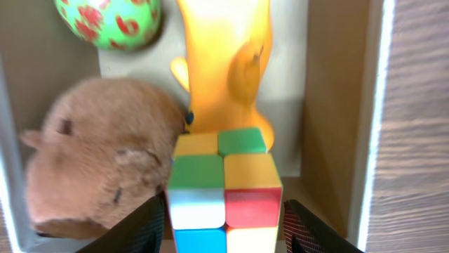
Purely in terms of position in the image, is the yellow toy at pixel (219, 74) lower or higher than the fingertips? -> higher
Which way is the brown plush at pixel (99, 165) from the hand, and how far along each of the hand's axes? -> 62 mm left, 6 mm up, 22 mm forward
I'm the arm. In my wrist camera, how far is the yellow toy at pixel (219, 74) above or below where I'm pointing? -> 40 mm up
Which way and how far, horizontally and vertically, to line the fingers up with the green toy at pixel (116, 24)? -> 67 mm left, 68 mm up
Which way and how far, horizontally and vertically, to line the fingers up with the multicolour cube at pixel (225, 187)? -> 1 mm right, 9 mm up
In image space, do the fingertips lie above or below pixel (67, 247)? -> above
